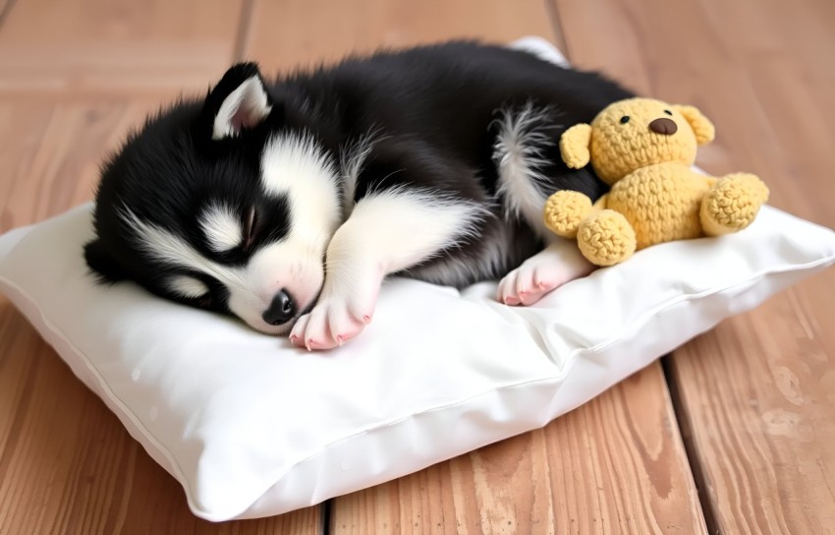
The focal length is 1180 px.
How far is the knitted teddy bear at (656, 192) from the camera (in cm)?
63.2
